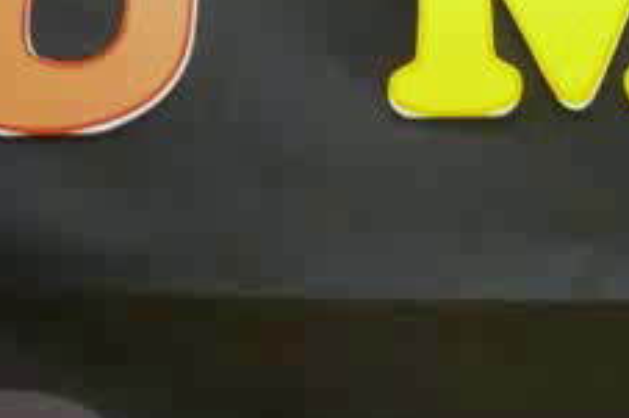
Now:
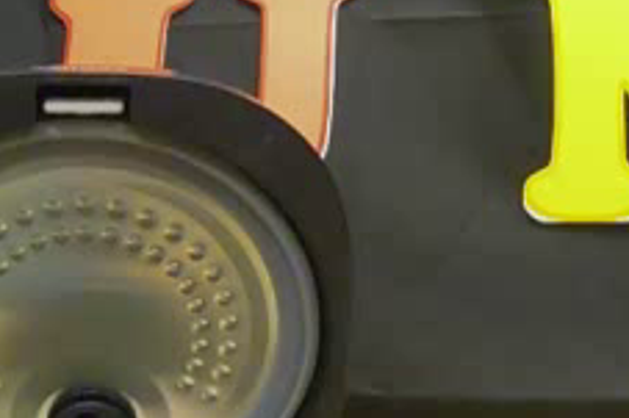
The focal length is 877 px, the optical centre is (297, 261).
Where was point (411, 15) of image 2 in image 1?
out of view
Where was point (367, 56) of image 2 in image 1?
out of view
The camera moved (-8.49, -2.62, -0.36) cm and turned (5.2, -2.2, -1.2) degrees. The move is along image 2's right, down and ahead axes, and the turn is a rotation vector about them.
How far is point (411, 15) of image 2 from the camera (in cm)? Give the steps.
Match in image 1: out of view, so can't triangulate
Estimated depth ≈ 73.5 cm
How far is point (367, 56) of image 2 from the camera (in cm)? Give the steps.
Match in image 1: out of view, so can't triangulate
Estimated depth ≈ 74.5 cm
